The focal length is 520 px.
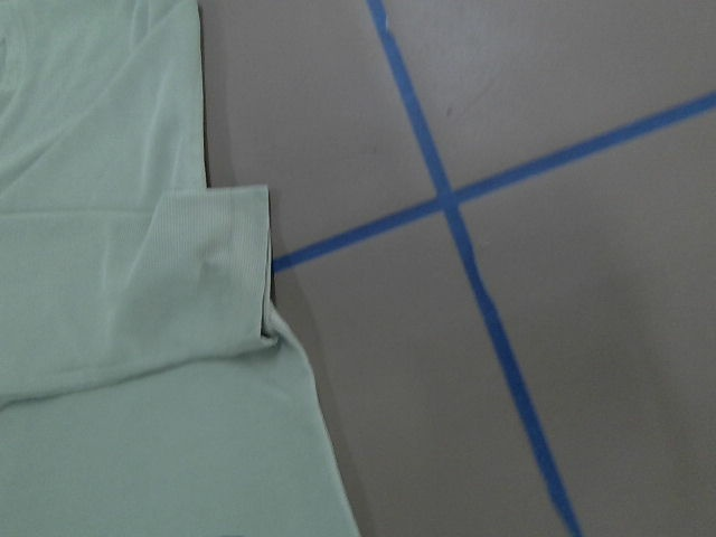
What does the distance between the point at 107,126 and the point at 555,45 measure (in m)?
0.336

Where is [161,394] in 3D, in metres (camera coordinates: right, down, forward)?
(-0.140, 0.091, 0.367)

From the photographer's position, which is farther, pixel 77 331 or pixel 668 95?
pixel 77 331

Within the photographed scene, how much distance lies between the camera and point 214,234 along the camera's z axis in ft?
1.207

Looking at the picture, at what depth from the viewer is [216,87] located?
0.392 m

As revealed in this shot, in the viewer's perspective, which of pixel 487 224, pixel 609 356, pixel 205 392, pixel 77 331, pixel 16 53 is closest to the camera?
pixel 609 356

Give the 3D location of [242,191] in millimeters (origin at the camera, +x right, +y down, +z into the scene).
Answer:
(-83, -53, 366)

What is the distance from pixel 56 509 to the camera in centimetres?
37.7

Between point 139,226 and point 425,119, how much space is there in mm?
224

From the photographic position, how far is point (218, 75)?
39.3 cm

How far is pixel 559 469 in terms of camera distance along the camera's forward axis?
296 millimetres

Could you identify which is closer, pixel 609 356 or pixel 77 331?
pixel 609 356

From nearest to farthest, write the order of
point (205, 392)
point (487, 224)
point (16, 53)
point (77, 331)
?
point (487, 224), point (205, 392), point (77, 331), point (16, 53)

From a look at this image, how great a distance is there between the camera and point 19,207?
421 millimetres

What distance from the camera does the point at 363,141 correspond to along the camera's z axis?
1.164 feet

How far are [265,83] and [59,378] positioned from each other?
10.58 inches

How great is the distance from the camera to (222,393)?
0.355 metres

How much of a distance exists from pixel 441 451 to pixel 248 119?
0.265 metres

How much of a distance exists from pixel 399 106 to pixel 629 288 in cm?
18.4

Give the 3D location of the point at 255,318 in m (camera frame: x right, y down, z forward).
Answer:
(-0.069, 0.034, 0.345)

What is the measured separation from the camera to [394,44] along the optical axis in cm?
35.8

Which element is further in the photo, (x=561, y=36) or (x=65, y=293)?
(x=65, y=293)

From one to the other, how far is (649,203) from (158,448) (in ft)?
1.170
